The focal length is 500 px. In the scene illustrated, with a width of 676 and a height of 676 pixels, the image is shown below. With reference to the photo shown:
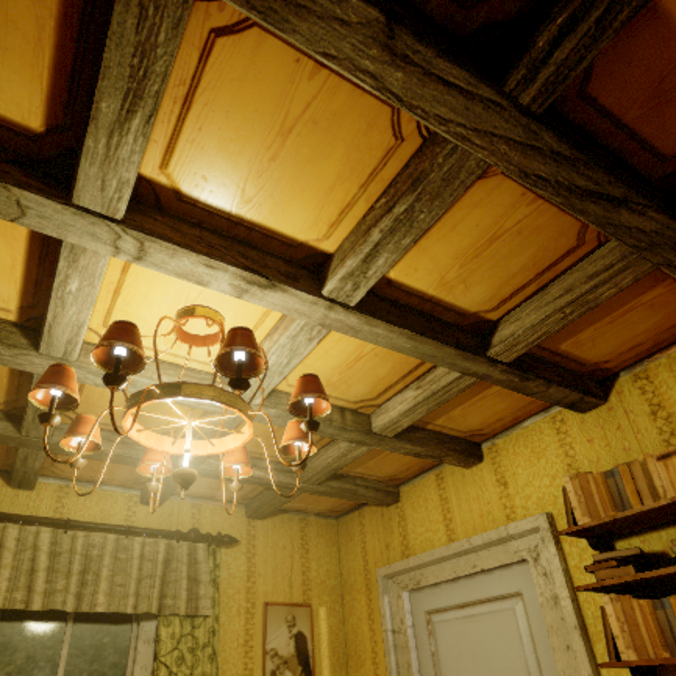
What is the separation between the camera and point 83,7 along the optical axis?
3.89 feet

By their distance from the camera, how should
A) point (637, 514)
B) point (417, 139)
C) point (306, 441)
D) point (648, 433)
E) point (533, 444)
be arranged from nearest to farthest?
point (417, 139), point (306, 441), point (637, 514), point (648, 433), point (533, 444)

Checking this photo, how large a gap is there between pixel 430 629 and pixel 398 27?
3382 mm

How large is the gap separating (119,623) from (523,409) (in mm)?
2942

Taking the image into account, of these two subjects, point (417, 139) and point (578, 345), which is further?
point (578, 345)

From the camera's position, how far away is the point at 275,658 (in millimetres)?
3422

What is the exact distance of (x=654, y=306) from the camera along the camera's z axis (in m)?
2.25

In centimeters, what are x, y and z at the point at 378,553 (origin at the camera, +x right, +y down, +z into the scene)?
(31, 169, 378)

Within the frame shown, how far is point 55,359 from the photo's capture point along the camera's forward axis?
2024 mm

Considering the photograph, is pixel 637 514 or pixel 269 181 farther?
pixel 637 514

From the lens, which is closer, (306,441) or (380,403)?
(306,441)

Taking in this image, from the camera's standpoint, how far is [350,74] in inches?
48.8

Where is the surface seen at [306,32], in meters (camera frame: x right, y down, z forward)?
(-0.07, -0.66, 1.16)

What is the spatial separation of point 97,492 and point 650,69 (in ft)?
12.1

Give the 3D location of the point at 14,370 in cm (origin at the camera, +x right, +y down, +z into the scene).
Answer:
(-153, 16, 227)

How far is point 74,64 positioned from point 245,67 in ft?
1.40

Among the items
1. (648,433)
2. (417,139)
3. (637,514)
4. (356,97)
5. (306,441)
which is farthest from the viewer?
(648,433)

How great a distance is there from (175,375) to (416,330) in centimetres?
112

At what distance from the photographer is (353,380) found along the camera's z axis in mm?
2553

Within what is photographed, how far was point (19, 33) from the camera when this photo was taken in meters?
1.21

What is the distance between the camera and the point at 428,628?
3.24 meters

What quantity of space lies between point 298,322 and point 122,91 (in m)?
0.98

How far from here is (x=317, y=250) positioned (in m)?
1.83
